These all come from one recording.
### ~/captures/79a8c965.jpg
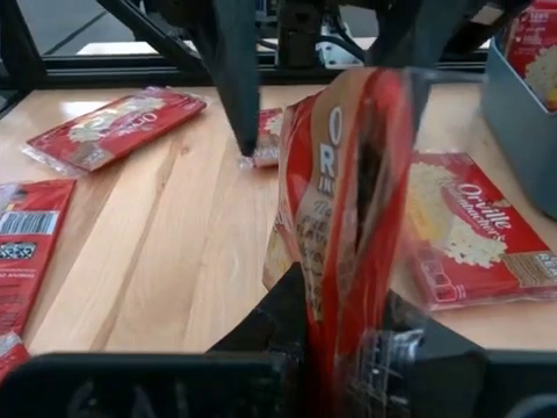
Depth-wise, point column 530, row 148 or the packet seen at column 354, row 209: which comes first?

The packet seen at column 354, row 209 is closer.

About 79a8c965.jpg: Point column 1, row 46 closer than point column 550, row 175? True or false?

false

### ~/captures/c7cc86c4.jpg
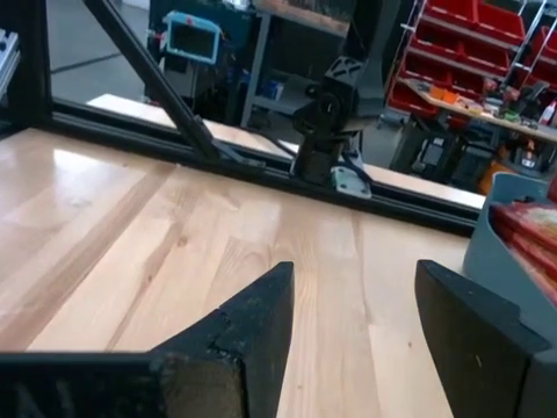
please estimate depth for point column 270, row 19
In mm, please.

2209 mm or so.

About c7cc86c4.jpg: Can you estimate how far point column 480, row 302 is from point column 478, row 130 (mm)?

Best guess: 3164 mm.

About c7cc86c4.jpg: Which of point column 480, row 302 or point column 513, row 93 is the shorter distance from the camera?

Looks like point column 480, row 302.

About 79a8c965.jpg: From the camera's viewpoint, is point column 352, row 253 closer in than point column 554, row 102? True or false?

true

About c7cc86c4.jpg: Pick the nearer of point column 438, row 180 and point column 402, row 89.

Point column 438, row 180 is the nearer one.

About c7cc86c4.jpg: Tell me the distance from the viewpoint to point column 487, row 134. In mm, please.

It's 2774 mm away.

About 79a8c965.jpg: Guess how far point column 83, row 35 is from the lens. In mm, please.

Around 3164 mm.

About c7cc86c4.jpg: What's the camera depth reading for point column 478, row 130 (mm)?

2776 mm, roughly.

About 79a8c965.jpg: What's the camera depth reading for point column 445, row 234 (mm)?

It's about 257 mm away.

